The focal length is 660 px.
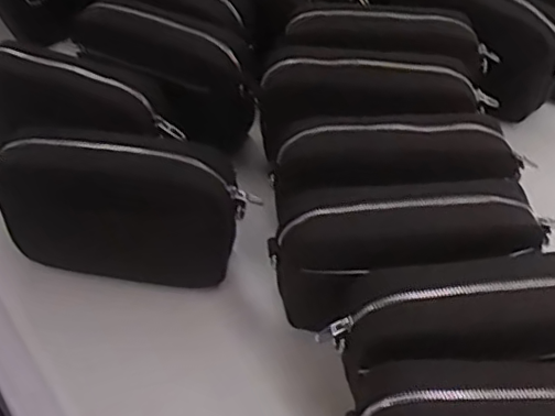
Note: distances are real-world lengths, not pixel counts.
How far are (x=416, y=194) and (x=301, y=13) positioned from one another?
0.819ft

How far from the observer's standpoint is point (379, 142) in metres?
0.518

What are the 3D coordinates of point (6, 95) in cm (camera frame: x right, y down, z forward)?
(-23.6, -9.8, 57.5)

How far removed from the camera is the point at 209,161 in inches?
20.28

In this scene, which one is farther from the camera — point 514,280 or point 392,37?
point 392,37

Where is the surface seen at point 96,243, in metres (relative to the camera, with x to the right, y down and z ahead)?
(-0.147, 0.029, 0.537)

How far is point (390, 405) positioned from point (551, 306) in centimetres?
12.5

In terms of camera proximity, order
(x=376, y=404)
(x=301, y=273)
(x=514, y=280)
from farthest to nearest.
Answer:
(x=301, y=273)
(x=514, y=280)
(x=376, y=404)

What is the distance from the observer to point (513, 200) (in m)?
0.470

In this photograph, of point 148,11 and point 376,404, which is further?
point 148,11

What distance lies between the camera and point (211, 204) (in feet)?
1.702

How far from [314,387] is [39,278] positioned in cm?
25.8

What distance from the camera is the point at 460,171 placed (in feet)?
1.700

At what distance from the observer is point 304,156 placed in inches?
20.59

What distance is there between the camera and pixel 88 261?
21.81 inches

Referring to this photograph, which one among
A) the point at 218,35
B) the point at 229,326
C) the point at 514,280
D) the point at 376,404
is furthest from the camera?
the point at 218,35

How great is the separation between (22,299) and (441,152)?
379 millimetres

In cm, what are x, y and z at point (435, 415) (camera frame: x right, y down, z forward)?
(9.0, 11.8, 37.1)

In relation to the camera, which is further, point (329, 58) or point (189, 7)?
point (189, 7)

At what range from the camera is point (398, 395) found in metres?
0.376

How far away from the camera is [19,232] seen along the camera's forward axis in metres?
0.549

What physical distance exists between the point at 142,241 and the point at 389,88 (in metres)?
0.246

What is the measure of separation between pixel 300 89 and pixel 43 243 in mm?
253
